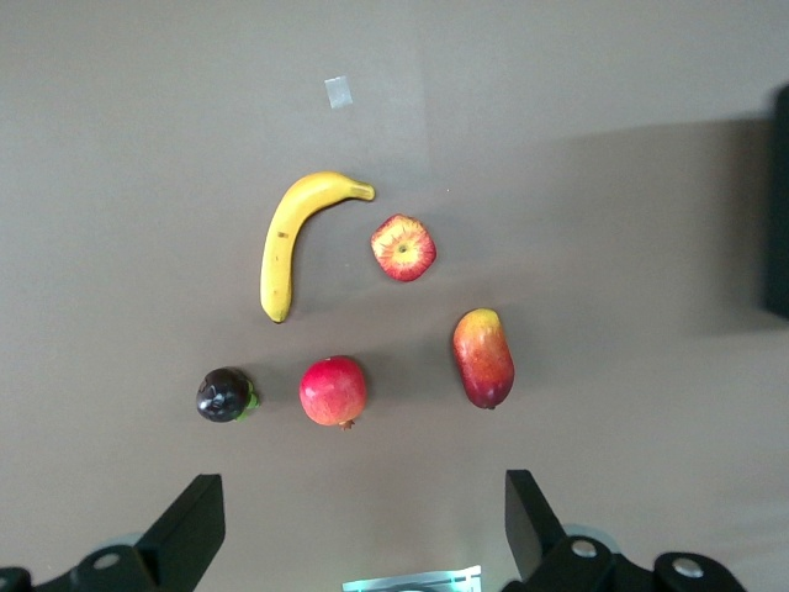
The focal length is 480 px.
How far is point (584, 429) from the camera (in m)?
0.626
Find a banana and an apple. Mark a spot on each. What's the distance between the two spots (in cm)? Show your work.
Banana: at (322, 190), depth ≈ 51.3 cm
Apple: at (403, 247), depth ≈ 50.0 cm
Difference in the image plane ≈ 10.7 cm
Depth difference = 51.3 - 50.0 = 1.3 cm
Total distance = sqrt(difference in the image plane^2 + depth difference^2) = sqrt(10.7^2 + 1.3^2) = 10.8 cm
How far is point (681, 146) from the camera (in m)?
0.542
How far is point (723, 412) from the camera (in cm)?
62.6
